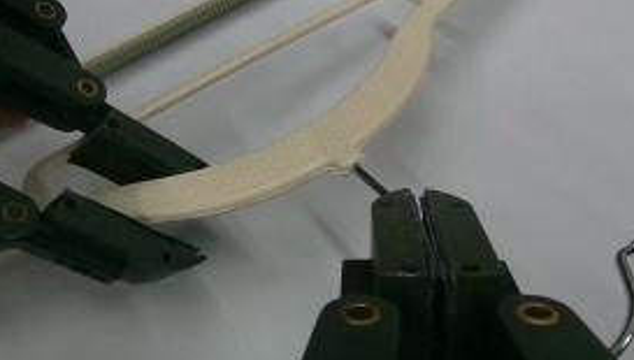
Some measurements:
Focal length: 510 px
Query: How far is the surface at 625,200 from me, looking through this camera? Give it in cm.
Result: 16.2 centimeters
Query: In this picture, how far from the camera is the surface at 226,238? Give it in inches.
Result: 6.7 inches
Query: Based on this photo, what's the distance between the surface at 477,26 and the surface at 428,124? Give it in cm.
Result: 5.9 centimeters
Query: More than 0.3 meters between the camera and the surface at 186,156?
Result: nope
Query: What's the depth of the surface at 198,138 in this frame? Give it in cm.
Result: 19.5 centimeters
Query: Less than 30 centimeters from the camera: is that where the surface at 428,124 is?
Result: yep
